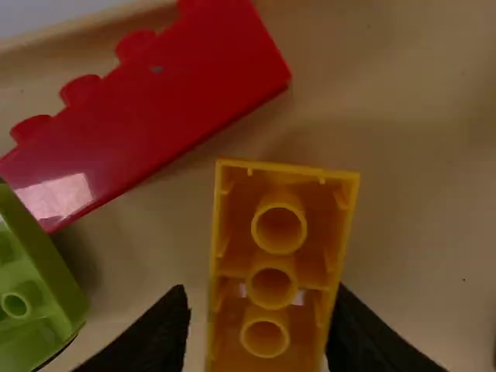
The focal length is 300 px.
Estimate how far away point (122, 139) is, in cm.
6.5
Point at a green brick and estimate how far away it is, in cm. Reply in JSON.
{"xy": [39, 287], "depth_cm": 8.8}
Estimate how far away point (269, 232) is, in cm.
8.2
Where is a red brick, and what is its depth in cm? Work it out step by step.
Position in the image: (179, 93)
Edges: (113, 70), (171, 160)
Apparent size = sqrt((171 - 113)^2 + (160 - 70)^2) = 107 px
Physical size ≈ 2.2 cm
Distance from the camera = focal length * physical size / apparent size = 300 * 2.2 / 107 = 6.2 cm
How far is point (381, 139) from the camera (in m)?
0.09
